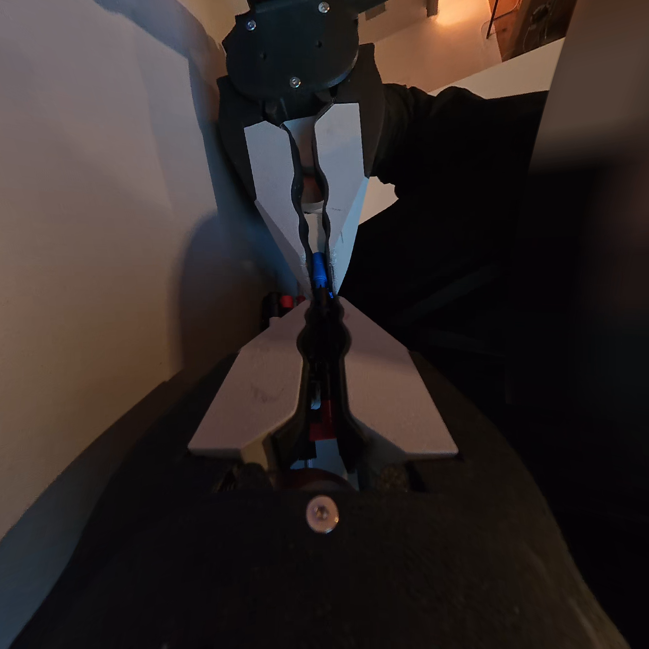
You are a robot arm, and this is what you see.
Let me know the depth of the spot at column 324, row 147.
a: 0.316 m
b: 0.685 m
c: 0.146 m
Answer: c
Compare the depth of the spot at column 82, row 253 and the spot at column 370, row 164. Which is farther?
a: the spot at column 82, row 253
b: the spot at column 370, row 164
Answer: b
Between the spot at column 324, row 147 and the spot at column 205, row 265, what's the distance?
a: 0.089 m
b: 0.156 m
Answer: a
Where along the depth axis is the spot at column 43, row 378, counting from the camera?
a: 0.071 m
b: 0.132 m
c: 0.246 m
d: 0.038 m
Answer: a
